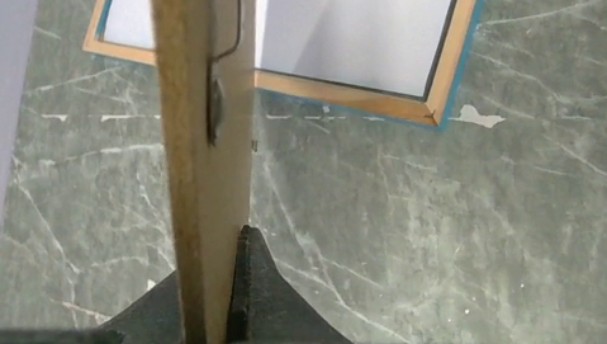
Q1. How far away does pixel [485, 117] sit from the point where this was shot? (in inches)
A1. 17.4 inches

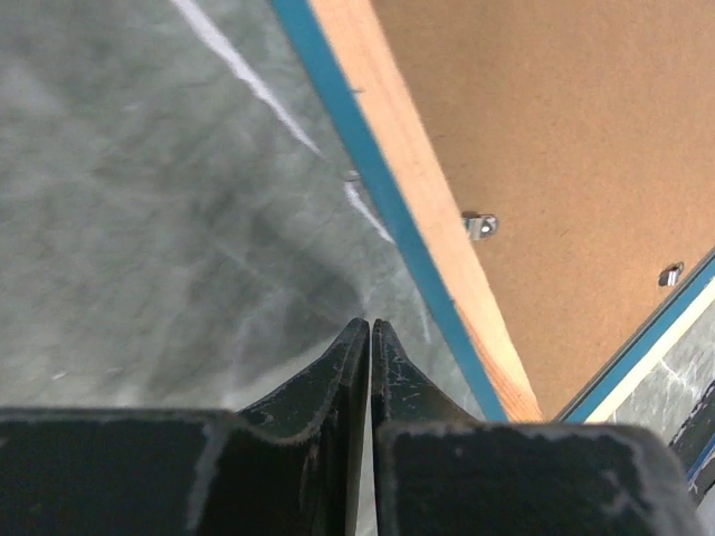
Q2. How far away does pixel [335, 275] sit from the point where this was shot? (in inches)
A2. 5.9 inches

